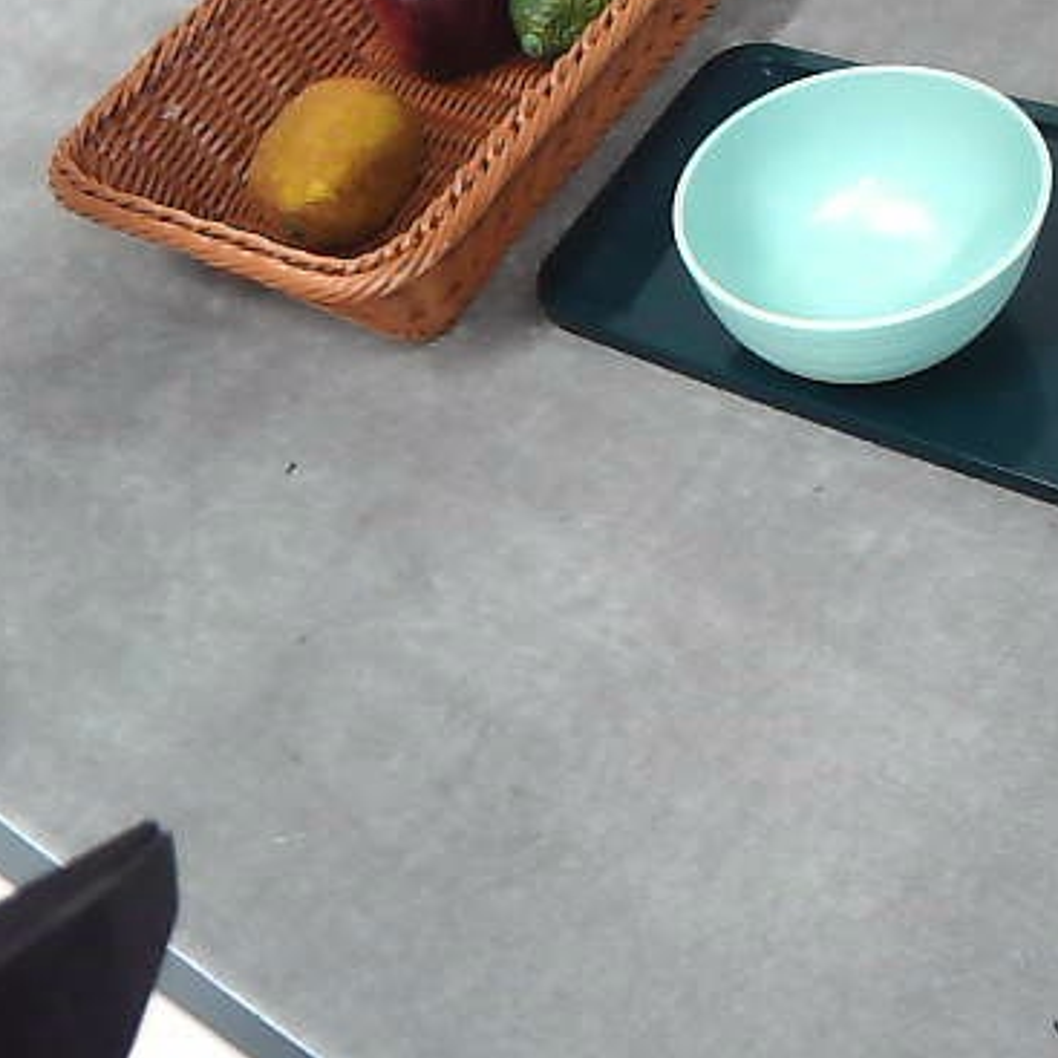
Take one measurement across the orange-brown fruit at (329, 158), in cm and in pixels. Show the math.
True size ≈ 5.8 cm
Edges: (274, 119), (400, 209)
Apparent size = sqrt((400 - 274)^2 + (209 - 119)^2) = 155 px
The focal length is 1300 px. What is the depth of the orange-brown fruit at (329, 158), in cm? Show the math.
Depth = focal length * true size / apparent size = 1300 * 5.8 / 155 = 48.6 cm
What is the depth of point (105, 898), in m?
0.11
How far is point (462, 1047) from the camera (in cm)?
35.3
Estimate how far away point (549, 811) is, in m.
0.38
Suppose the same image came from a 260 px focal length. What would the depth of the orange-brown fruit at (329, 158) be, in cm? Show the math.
Depth = focal length * true size / apparent size = 260 * 5.8 / 155 = 9.7 cm
